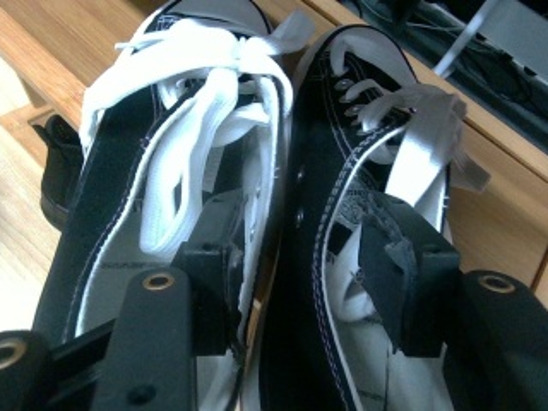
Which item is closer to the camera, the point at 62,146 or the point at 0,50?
the point at 0,50

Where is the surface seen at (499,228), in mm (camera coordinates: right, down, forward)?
(139, 14, 231)

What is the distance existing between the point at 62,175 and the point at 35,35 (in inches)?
4.17

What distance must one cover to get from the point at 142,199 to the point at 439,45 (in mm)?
1981

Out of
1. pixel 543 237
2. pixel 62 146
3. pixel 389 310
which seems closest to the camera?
pixel 389 310

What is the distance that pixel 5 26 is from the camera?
8.75 inches

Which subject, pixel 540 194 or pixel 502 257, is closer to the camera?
pixel 502 257

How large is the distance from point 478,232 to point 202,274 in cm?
20.6

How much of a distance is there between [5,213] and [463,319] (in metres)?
0.405

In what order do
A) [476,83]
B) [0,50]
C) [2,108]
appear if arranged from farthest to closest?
[476,83] → [2,108] → [0,50]

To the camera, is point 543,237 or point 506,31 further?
point 506,31

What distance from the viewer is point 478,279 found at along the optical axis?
72 mm

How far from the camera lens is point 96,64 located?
0.743 ft

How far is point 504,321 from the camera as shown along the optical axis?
61mm

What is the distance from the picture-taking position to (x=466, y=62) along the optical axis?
1.761 m

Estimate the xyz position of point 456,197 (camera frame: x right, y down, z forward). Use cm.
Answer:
(11.5, -0.5, 23.6)

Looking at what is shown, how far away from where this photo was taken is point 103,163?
150mm

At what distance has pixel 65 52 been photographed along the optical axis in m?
0.225

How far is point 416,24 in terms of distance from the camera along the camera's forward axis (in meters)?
1.786

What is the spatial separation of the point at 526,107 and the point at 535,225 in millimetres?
1813

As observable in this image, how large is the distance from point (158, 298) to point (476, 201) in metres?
0.230

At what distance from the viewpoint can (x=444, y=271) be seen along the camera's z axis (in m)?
0.073

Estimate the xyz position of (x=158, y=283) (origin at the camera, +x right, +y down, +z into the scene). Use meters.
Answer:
(-0.022, 0.015, 0.071)
